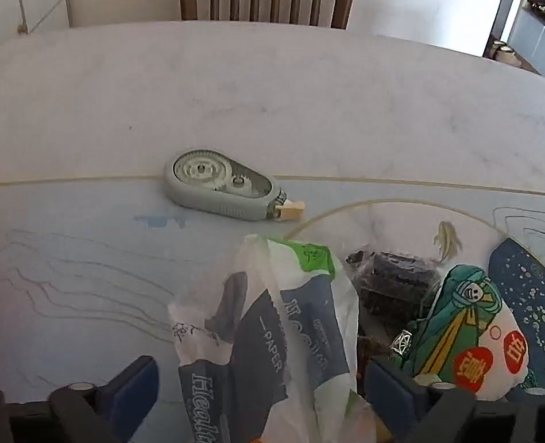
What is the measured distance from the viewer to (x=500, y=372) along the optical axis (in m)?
0.175

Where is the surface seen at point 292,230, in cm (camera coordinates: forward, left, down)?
(27.1, -1.2, 0.5)

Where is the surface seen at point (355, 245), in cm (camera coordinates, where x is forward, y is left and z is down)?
(26.7, -5.2, 1.4)

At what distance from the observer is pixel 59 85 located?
0.379 meters

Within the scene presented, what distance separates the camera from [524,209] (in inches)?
12.30

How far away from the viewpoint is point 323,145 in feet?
1.100

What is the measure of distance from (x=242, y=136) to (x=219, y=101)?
55 mm

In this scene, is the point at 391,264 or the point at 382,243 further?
the point at 382,243

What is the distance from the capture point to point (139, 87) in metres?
0.379

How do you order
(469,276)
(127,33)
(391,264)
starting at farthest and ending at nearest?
(127,33), (391,264), (469,276)

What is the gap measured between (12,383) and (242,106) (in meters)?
0.279

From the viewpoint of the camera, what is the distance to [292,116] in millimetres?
360

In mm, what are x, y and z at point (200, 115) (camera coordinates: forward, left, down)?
(350, 59, -89)

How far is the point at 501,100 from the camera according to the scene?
44.1 cm

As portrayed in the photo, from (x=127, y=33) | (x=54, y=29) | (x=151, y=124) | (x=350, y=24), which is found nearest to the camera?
(x=151, y=124)

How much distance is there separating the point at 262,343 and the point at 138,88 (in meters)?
0.321

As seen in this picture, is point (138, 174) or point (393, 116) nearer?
point (138, 174)

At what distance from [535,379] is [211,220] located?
0.740 ft

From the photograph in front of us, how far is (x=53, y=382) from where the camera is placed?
0.611ft

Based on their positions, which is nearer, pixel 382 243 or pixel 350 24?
pixel 382 243

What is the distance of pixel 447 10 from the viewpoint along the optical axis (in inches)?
44.13

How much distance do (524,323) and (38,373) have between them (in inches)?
11.36

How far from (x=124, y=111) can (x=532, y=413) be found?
36.0 cm
